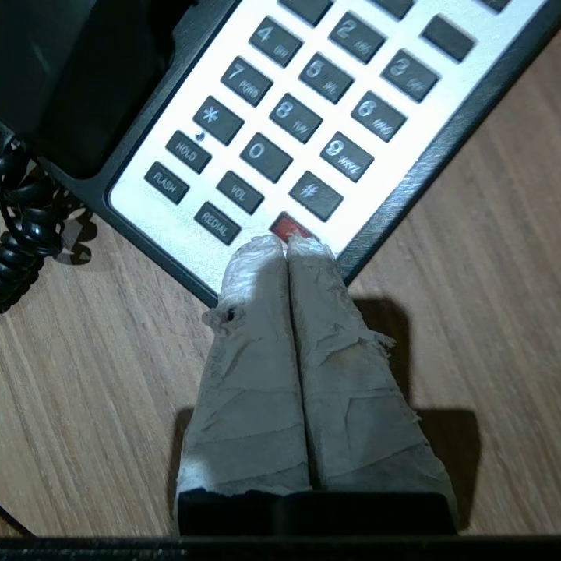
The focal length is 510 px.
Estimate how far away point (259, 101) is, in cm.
16.0
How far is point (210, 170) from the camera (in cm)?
16.6
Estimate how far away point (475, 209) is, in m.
0.19
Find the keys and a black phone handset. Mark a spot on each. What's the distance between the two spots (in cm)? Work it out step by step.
Keys: pixel (301, 117), depth ≈ 15.8 cm
Black phone handset: pixel (67, 78), depth ≈ 14.4 cm
Offset across the image ≈ 6.9 cm
Depth offset = 15.8 - 14.4 = 1.4 cm
Total distance = sqrt(offset across the image^2 + depth offset^2) = sqrt(6.9^2 + 1.4^2) = 7.0 cm
